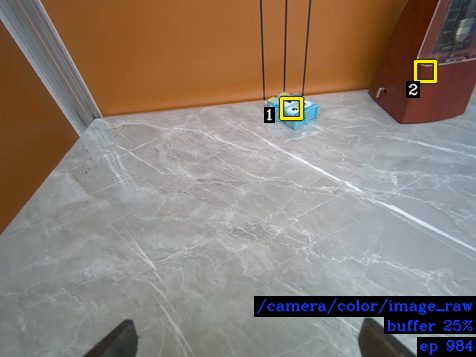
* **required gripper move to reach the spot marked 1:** 6.1 centimeters right, 5.0 centimeters up, 28.7 centimeters forward.
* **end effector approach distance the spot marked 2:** 24.6 centimeters.
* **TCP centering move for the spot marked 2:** 21.0 centimeters right, 9.4 centimeters up.
